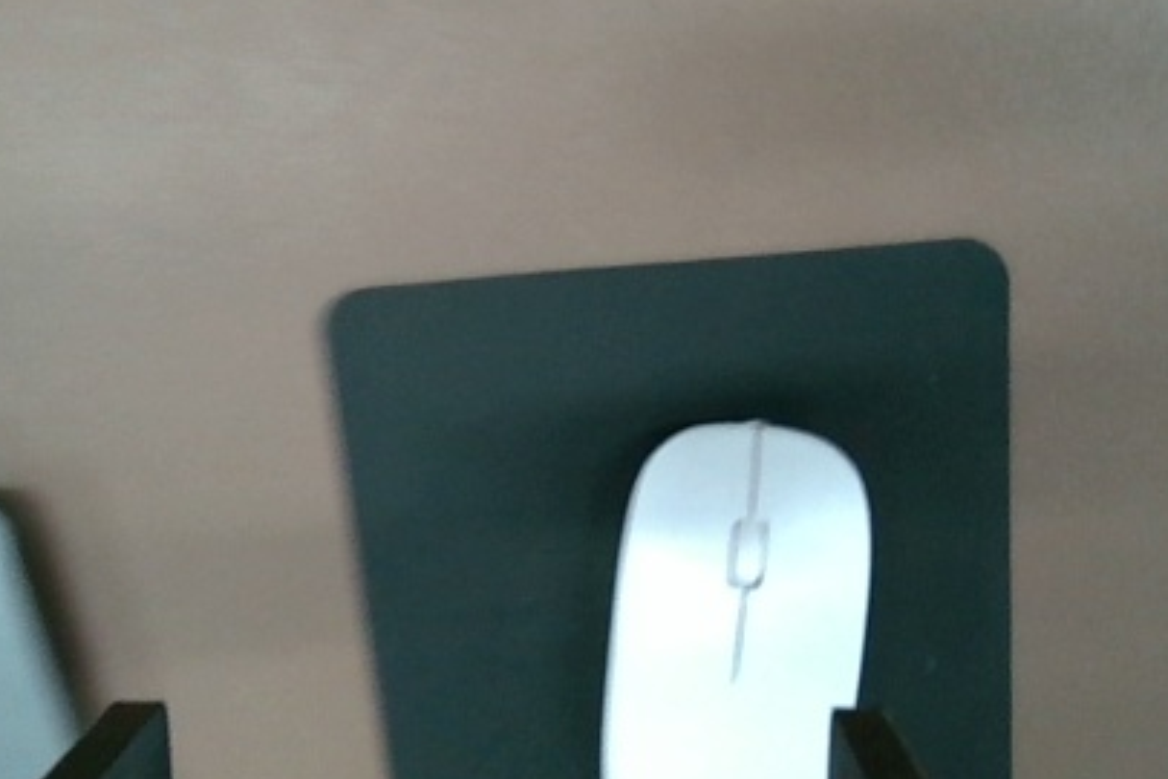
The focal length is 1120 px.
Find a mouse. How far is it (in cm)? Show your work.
Pixel: (742, 590)
Endpoints: (613, 627), (862, 652)
Size in the image = sqrt((862 - 613)^2 + (652 - 627)^2) = 250 px
True size: about 5.8 cm
Depth = focal length * true size / size in the image = 1120 * 5.8 / 250 = 26.0 cm
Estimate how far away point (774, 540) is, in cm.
25.4
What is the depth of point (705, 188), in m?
0.26
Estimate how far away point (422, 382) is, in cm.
27.6
